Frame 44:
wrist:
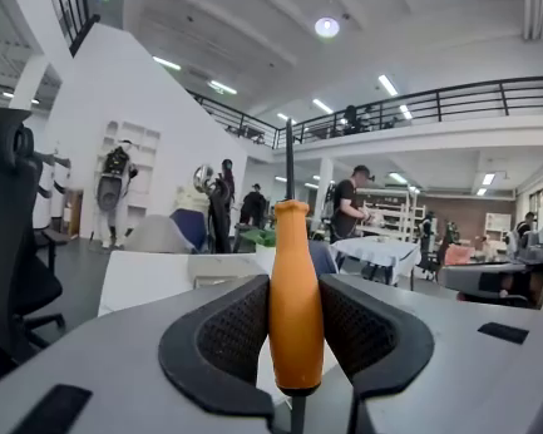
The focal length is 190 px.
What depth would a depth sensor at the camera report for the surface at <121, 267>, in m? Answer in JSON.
{"value_m": 0.53}

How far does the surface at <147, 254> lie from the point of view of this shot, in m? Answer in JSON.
{"value_m": 0.70}

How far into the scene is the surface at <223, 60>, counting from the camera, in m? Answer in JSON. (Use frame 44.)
{"value_m": 5.12}

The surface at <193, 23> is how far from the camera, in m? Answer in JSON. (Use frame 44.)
{"value_m": 3.56}

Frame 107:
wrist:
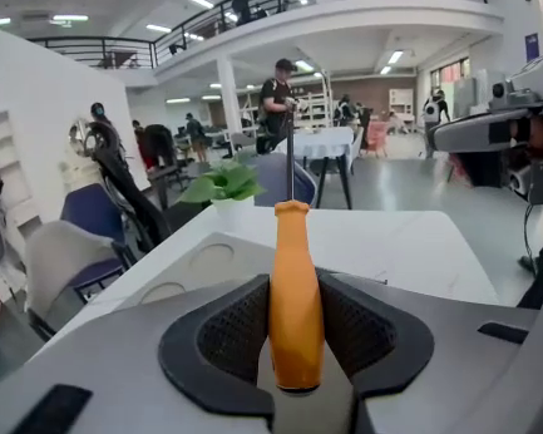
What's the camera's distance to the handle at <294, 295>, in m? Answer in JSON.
{"value_m": 0.09}

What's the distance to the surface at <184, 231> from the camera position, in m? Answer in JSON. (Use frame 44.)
{"value_m": 1.73}

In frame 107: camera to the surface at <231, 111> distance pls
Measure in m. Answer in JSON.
{"value_m": 3.28}

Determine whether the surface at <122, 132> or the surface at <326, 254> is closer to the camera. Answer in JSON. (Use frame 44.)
{"value": "surface at <326, 254>"}

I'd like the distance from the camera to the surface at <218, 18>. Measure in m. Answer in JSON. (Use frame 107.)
{"value_m": 2.58}

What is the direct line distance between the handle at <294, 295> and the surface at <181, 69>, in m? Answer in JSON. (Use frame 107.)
{"value_m": 5.07}

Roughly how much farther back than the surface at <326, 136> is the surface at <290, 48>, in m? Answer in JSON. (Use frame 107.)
{"value_m": 1.31}

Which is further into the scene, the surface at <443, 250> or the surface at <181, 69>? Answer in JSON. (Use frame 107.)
{"value": "surface at <181, 69>"}

